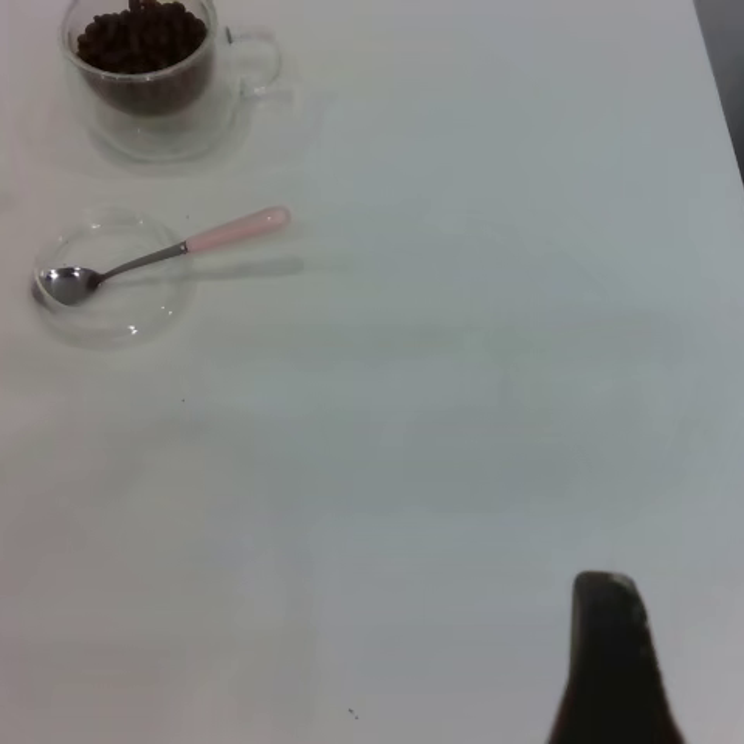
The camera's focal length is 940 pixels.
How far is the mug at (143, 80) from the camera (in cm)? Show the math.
Physical size ≈ 13.3 cm
Endpoints: (68, 80), (275, 80)
Size in the image = 275 - 68 = 207 px
Distance = focal length * physical size / size in the image = 940 * 13.3 / 207 = 60.4 cm
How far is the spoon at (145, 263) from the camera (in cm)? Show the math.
Physical size ≈ 13.8 cm
Endpoints: (47, 291), (284, 225)
Size in the image = sqrt((284 - 47)^2 + (291 - 225)^2) = 246 px
Distance = focal length * physical size / size in the image = 940 * 13.8 / 246 = 52.7 cm
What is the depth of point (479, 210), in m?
0.583
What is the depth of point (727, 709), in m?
0.446
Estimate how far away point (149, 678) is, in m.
0.442
